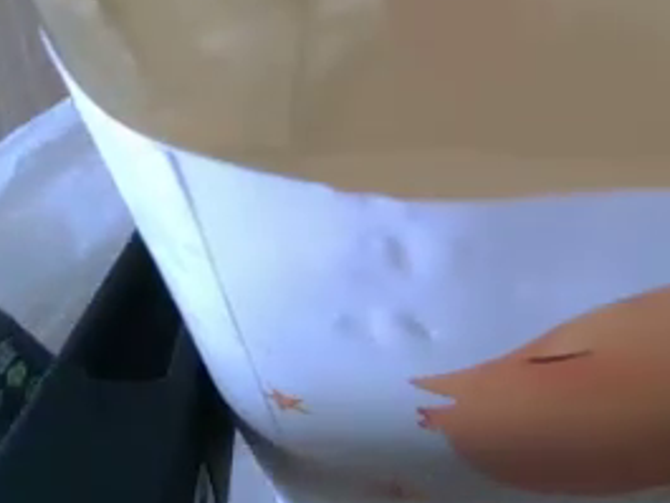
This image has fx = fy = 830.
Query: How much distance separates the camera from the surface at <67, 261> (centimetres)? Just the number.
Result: 36.7
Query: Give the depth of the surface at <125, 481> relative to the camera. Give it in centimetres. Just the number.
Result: 7.7
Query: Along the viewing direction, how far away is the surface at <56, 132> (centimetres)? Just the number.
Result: 35.0
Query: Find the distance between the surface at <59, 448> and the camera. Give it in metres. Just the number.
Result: 0.080
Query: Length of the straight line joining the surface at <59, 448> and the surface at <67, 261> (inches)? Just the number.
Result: 11.9
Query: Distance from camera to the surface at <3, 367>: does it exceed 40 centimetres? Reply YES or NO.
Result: NO.
